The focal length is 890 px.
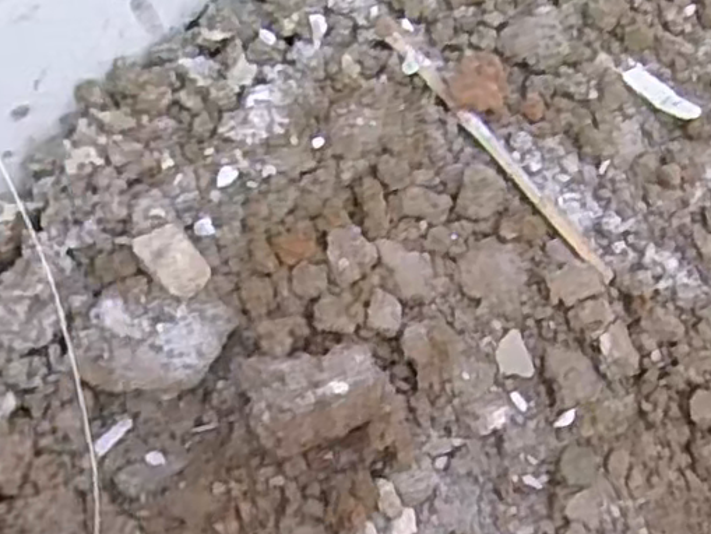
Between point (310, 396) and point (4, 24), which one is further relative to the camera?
point (310, 396)

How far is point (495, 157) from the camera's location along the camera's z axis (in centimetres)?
58.6

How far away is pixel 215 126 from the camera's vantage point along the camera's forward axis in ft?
1.847

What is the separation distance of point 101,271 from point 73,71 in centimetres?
11.7

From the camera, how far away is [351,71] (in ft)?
1.940

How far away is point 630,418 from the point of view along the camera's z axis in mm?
549

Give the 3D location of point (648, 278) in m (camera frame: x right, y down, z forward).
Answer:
(0.194, 0.008, 0.571)

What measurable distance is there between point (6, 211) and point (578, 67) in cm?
37.5

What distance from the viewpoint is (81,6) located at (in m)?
0.499

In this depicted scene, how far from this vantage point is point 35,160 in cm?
53.6

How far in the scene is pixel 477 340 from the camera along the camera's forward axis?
569 mm

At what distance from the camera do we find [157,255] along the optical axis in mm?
519

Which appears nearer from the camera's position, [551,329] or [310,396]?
[310,396]

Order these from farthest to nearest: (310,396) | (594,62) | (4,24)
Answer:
(594,62)
(310,396)
(4,24)

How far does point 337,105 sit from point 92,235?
171mm

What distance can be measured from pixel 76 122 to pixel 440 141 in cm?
22.6

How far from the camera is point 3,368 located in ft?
1.765

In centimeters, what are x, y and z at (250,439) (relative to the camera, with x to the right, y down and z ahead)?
(-6.2, 10.5, 56.1)

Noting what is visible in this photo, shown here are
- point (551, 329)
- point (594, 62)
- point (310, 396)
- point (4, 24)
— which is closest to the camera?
point (4, 24)

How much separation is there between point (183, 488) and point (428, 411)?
6.00 inches

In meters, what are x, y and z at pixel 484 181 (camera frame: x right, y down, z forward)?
(0.085, -0.057, 0.581)

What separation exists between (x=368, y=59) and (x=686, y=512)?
354mm

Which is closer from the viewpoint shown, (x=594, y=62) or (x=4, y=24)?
(x=4, y=24)
